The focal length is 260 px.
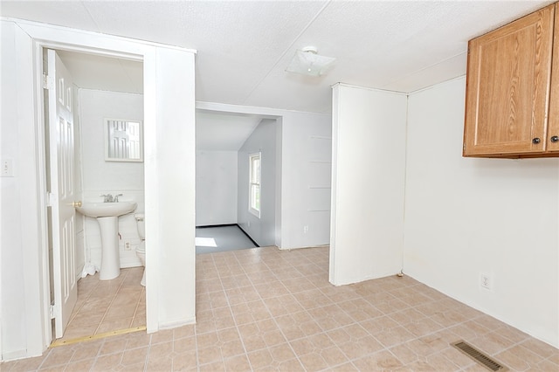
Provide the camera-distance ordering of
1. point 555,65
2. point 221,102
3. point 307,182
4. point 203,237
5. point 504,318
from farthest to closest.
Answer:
point 203,237
point 307,182
point 221,102
point 504,318
point 555,65

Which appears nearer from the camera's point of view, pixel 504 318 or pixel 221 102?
pixel 504 318

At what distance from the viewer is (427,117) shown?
2762mm

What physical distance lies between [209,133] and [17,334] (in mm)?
4458

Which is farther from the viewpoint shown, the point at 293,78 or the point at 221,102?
the point at 221,102

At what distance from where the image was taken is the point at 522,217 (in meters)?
2.01

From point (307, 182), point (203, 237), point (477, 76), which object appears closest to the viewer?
point (477, 76)

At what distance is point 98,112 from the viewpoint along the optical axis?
9.84 feet

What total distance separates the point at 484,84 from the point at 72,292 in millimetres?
3548

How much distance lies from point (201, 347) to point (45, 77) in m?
2.14

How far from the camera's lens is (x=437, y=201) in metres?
2.68

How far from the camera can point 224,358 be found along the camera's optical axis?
65.4 inches

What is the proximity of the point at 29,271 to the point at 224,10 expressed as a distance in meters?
2.03

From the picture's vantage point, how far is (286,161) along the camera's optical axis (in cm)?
398

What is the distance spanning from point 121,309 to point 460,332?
279 centimetres

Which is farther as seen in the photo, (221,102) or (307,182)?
(307,182)

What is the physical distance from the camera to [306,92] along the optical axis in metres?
3.01

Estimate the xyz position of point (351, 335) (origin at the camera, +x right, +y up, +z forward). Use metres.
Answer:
(0.54, -1.12, 1.91)

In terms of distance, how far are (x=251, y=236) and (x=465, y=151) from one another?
496 centimetres

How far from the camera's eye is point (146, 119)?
6.10ft

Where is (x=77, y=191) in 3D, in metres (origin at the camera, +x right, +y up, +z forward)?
(-2.10, -0.06, 2.65)

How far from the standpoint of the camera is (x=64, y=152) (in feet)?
6.56

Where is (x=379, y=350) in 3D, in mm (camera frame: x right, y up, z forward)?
(689, -1134, 1757)
